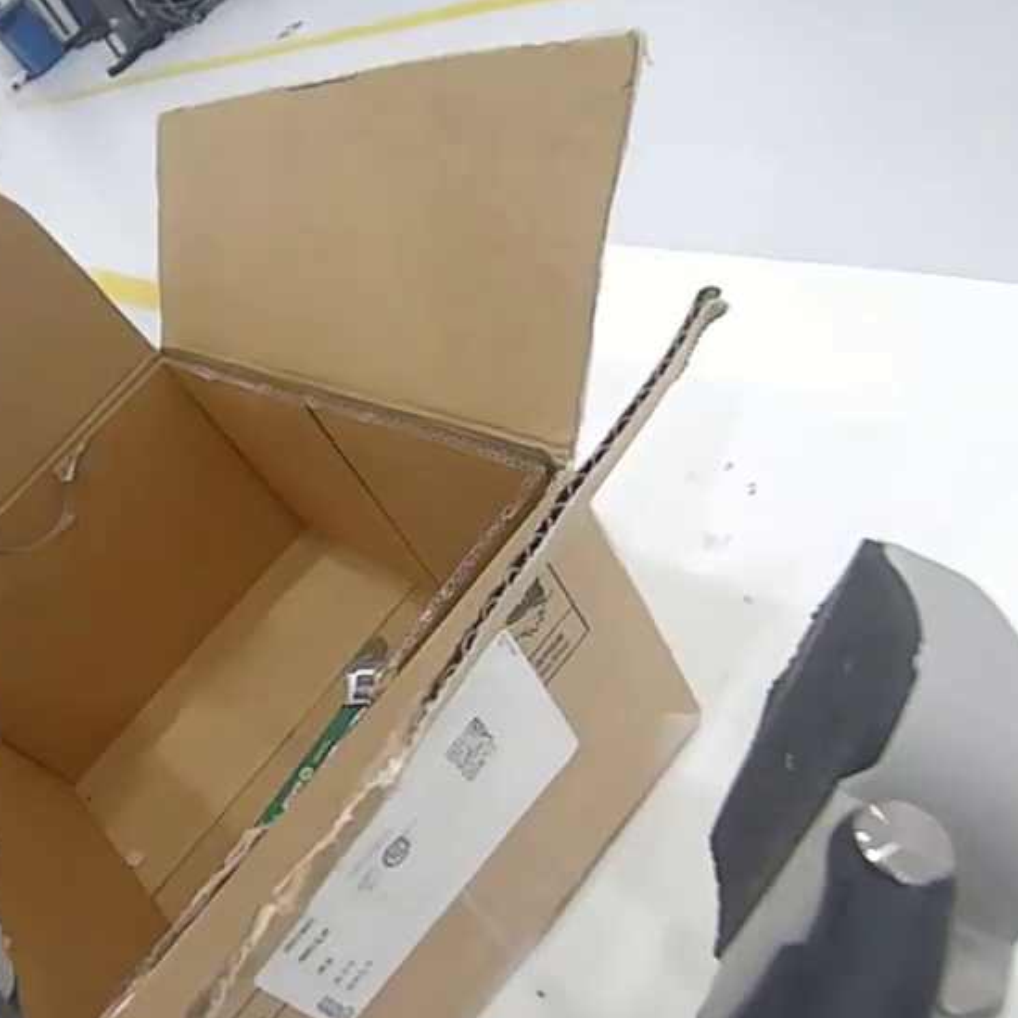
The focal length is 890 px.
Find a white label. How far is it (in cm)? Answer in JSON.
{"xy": [496, 742], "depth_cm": 29.6}
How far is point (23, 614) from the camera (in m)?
0.505
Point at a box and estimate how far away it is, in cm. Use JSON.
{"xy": [165, 546], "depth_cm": 54.5}
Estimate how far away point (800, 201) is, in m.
1.484
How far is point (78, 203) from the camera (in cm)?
385.6
